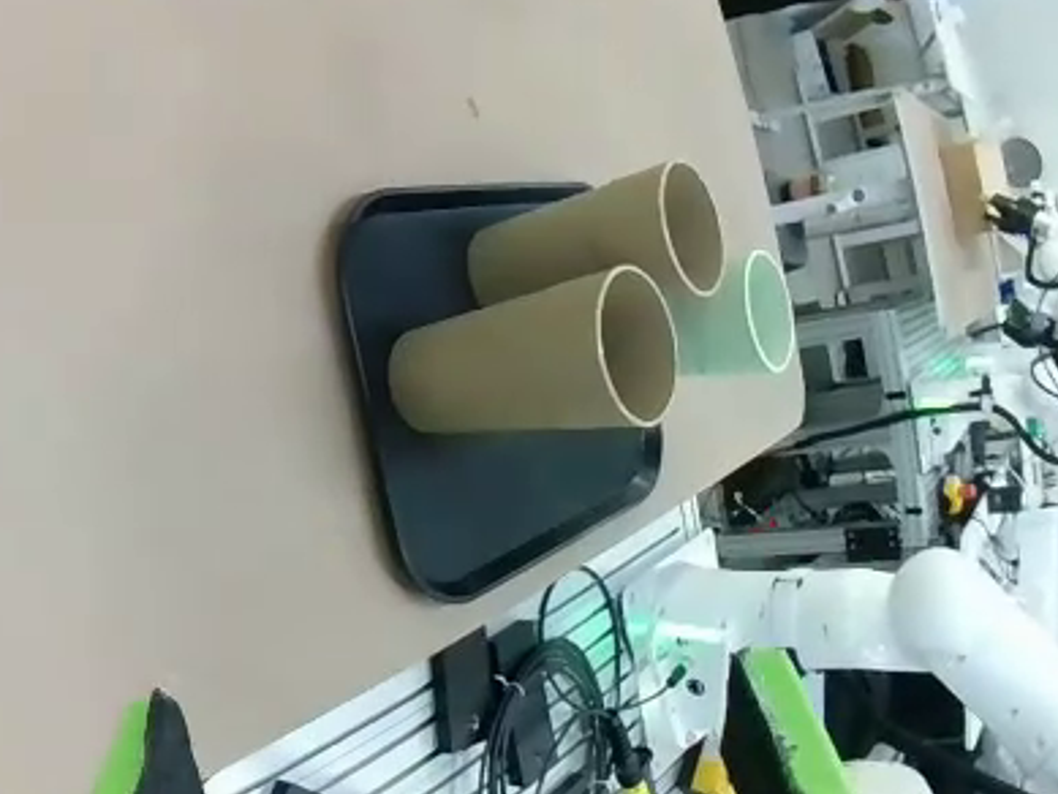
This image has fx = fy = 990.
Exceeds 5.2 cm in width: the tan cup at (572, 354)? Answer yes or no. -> yes
